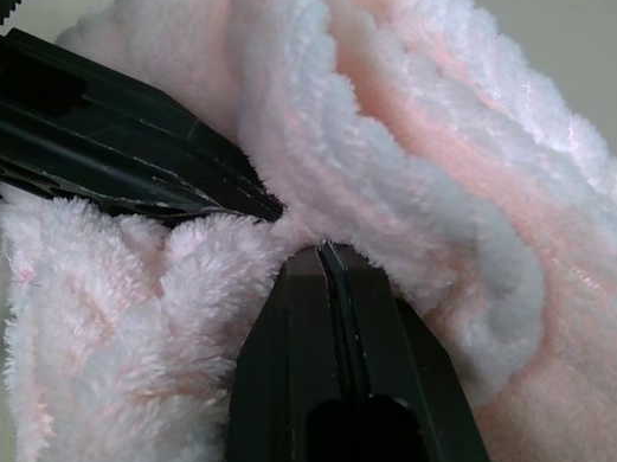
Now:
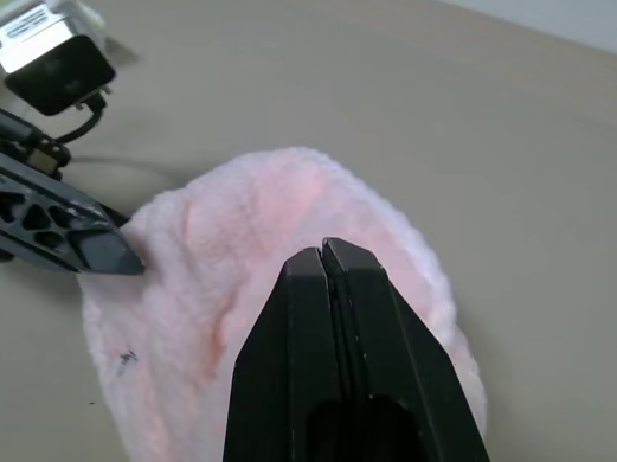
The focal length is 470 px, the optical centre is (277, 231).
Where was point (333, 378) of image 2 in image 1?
on the gripper
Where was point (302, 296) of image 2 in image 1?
on the gripper
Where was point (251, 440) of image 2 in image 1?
on the gripper
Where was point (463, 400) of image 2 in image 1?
on the gripper
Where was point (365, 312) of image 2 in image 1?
on the gripper
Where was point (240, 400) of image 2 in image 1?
on the gripper
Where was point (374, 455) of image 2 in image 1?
on the gripper
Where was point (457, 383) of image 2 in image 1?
on the gripper
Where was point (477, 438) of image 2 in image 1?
on the gripper
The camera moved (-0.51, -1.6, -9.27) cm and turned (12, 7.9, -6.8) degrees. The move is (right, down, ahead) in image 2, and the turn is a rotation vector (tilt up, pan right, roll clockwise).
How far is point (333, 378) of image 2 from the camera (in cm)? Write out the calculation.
Same point in image 1: it moves with the camera, so can't triangulate
Depth by eye ≈ 6.0 cm
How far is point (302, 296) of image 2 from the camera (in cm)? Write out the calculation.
Same point in image 1: it moves with the camera, so can't triangulate
Depth by eye ≈ 7.2 cm
